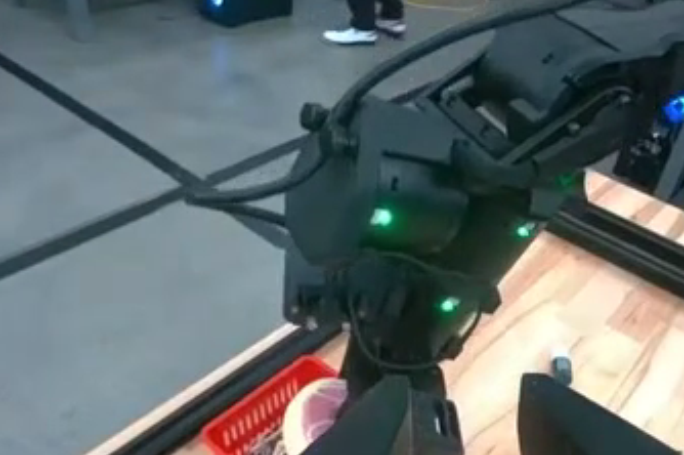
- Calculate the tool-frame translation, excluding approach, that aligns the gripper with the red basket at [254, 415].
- Left 13.2 centimeters, down 21.2 centimeters
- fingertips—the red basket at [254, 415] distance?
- Approx. 42.7 centimeters
